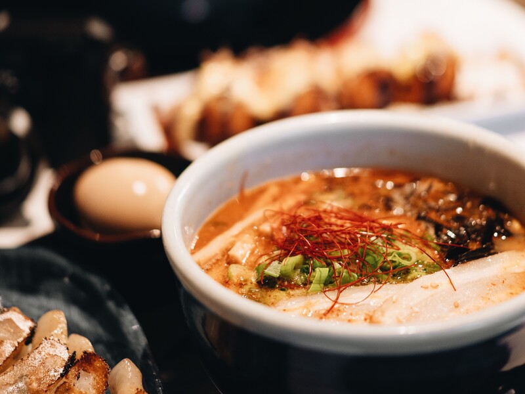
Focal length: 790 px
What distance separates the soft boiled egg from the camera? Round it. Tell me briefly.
Depth: 43 centimeters.
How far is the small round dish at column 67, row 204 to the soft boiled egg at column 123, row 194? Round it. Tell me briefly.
4 centimeters
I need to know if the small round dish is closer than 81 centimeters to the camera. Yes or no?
yes
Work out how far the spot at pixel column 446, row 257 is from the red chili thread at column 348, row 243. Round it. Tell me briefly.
4 centimeters or so.
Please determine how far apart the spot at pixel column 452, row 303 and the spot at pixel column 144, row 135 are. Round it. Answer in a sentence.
It comes to 30 centimeters.
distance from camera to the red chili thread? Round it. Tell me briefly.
About 34 centimeters.
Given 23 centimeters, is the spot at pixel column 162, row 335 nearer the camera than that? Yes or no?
no
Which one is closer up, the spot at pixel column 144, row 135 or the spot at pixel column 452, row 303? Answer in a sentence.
That's the spot at pixel column 452, row 303.
